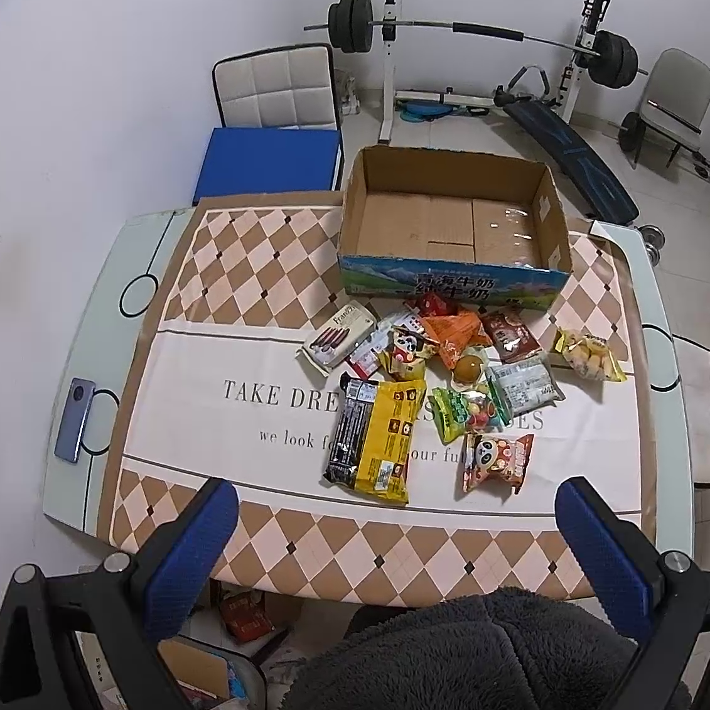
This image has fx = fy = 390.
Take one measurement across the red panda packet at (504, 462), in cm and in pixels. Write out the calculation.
Physical size ≈ 8.6 cm
Edge pixels: (463, 462), (529, 463)
Size in pixels = √((529 - 463)² + (463 - 462)²) = 66 px
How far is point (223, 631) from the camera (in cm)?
88.0
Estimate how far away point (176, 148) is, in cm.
81.9
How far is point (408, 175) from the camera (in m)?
0.64
